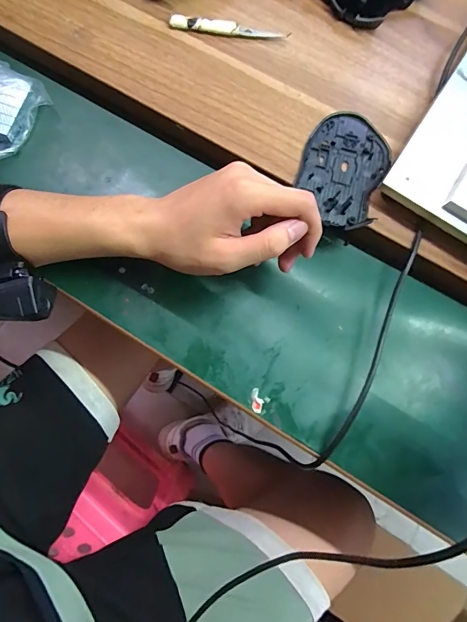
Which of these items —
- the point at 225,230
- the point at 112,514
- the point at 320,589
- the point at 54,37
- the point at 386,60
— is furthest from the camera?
the point at 112,514

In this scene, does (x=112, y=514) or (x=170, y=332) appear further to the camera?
(x=112, y=514)

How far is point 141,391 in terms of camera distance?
102.4 cm

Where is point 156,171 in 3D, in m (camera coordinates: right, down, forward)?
(-0.075, -0.136, 0.349)

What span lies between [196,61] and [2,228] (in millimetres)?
241

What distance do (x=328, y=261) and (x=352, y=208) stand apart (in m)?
0.05

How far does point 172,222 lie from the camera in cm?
26.3

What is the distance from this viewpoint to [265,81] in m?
0.35

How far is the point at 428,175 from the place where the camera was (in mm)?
324

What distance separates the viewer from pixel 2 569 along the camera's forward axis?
1.274 feet

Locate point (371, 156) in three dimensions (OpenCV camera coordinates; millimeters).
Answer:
(123, -141, 347)

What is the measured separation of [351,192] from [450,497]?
0.833 ft

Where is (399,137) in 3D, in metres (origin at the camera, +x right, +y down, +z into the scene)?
(0.151, -0.163, 0.356)

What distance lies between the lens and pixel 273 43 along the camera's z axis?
1.165 ft

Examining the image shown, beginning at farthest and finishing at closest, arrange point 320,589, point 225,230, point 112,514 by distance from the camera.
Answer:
point 112,514 → point 320,589 → point 225,230

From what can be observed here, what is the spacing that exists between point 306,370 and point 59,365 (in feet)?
0.89

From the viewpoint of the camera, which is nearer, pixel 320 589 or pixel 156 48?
pixel 156 48

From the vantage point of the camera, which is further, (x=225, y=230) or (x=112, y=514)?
(x=112, y=514)

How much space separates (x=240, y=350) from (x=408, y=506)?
171mm

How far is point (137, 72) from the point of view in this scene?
0.33 metres

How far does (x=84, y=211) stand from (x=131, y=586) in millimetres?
411

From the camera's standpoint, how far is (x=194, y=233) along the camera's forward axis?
0.837 feet

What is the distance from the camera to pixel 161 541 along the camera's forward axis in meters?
0.49
